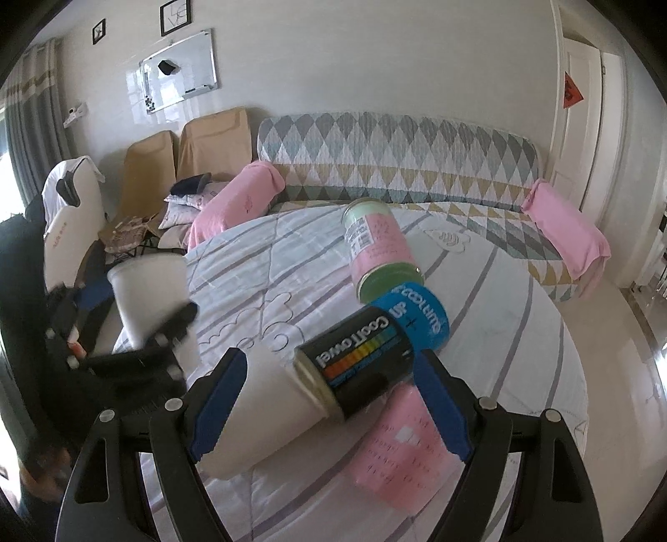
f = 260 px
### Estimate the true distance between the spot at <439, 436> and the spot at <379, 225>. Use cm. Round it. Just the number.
20

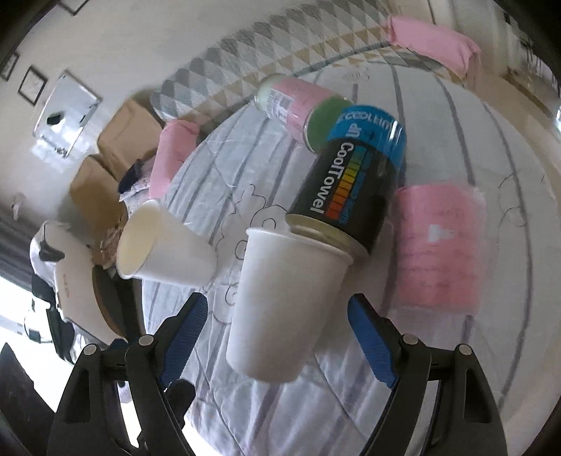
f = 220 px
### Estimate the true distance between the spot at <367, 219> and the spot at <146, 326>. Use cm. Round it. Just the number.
29

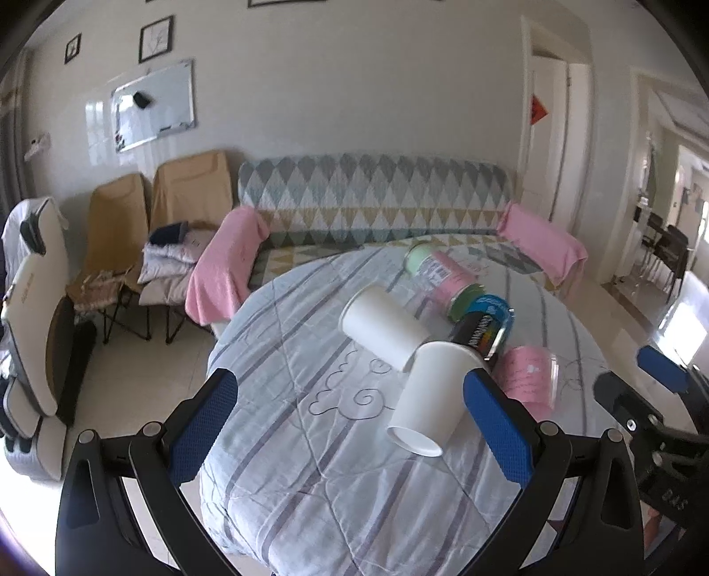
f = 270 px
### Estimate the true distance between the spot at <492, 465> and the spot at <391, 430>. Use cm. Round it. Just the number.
10

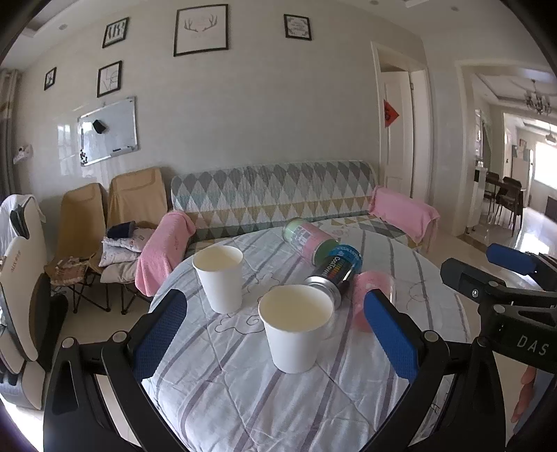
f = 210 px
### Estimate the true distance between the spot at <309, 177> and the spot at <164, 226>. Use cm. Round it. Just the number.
103

